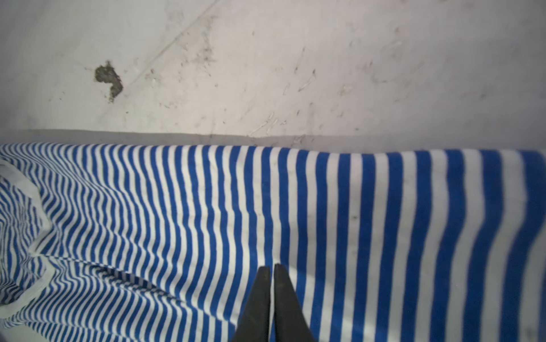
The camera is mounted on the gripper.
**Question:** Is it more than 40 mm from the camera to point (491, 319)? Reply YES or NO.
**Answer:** YES

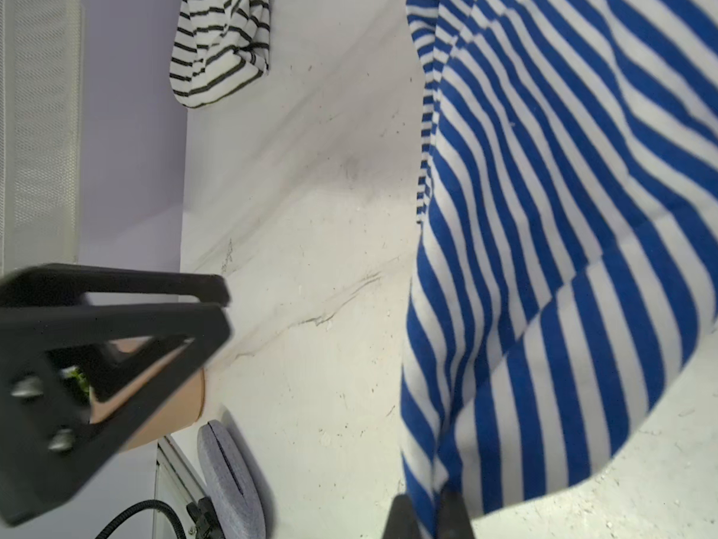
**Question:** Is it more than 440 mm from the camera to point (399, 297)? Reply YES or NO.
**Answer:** NO

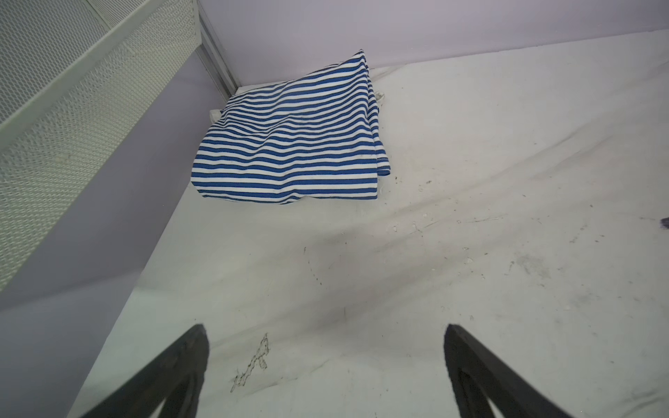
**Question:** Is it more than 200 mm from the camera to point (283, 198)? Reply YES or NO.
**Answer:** YES

